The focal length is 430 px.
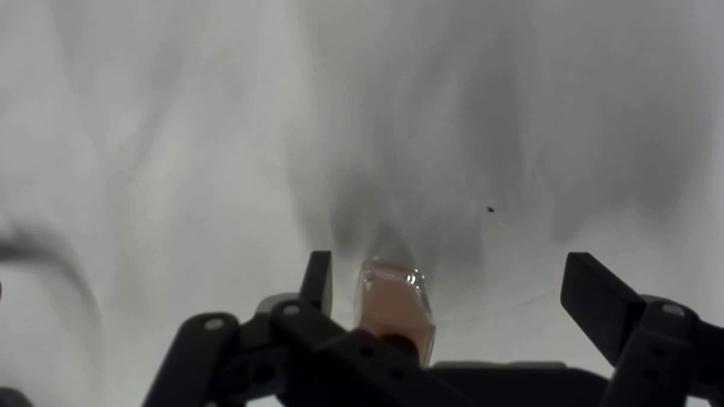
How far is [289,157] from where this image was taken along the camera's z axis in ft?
0.578

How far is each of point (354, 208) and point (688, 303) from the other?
0.158 metres

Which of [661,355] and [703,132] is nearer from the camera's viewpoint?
[661,355]

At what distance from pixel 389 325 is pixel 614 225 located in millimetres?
109

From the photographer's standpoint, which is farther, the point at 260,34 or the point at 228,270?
the point at 228,270

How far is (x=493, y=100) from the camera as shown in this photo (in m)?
0.168

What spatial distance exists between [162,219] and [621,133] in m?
0.191

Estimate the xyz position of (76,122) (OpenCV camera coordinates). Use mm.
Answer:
(-112, -32, 173)

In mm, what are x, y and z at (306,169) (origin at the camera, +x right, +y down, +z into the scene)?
(-23, -14, 178)

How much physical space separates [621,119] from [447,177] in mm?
71

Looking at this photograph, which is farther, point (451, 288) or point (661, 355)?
point (451, 288)

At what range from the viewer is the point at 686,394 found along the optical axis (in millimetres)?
80

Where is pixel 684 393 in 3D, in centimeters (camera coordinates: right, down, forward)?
(6.0, 3.5, 8.0)

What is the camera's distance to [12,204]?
0.606 feet

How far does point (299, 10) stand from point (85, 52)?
0.270ft

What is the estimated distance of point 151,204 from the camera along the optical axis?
0.183 metres

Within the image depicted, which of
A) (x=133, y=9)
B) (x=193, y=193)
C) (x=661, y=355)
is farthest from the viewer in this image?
(x=193, y=193)

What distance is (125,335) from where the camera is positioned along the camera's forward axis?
205 mm

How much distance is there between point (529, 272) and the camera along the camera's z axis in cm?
19.2

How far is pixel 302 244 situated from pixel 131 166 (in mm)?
76

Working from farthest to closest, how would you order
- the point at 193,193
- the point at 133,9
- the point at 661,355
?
the point at 193,193 > the point at 133,9 > the point at 661,355

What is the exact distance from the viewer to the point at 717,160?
0.572ft

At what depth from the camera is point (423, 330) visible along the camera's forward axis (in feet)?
0.493
